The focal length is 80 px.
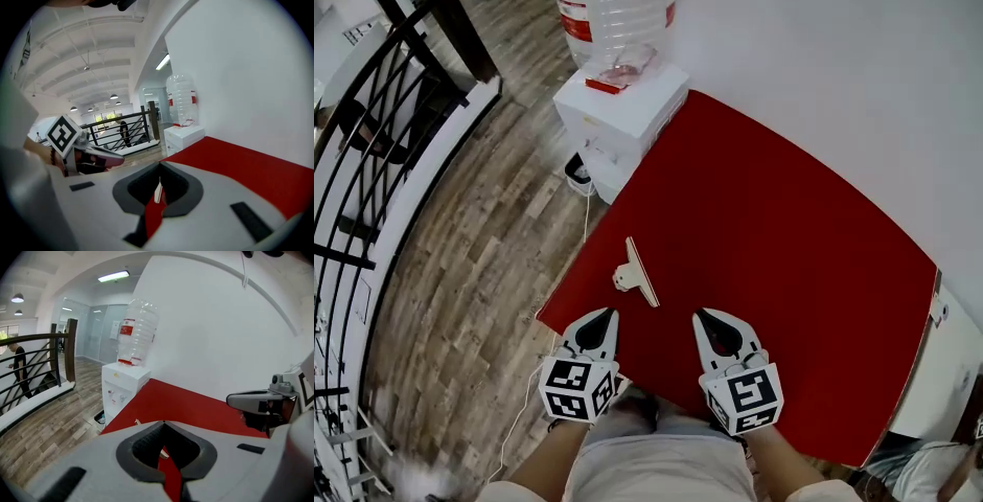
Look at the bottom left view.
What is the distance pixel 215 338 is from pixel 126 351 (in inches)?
27.62

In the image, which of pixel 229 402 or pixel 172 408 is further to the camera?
pixel 172 408

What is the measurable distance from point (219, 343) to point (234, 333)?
185 mm

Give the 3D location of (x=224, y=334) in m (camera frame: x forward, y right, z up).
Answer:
(0.539, 0.568, 0.366)

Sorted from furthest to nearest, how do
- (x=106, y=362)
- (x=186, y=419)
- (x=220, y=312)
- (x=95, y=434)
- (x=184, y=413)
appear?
(x=106, y=362) → (x=95, y=434) → (x=220, y=312) → (x=184, y=413) → (x=186, y=419)

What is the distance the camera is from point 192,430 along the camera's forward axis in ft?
0.231

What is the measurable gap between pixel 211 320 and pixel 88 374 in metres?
2.949

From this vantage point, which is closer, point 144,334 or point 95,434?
point 144,334

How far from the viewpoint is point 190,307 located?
1.804 ft

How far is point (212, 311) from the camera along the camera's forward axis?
1.684 feet

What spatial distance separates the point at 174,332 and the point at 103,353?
371.5cm

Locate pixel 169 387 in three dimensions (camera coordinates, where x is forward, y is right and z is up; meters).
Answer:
(0.699, 0.103, -0.094)

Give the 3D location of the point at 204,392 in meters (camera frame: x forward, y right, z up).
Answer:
(0.702, 0.452, -0.144)

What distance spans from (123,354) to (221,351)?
77.6cm

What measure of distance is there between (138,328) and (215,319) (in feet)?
2.059

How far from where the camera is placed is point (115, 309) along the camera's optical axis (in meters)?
2.709

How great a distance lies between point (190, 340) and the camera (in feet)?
2.047

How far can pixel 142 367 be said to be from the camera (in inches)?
26.46

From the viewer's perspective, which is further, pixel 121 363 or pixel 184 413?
pixel 121 363

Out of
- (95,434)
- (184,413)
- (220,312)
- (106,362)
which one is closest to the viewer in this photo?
(184,413)

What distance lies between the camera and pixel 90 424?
852 mm

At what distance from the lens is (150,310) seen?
44.7 cm

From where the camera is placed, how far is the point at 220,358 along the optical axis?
599 mm
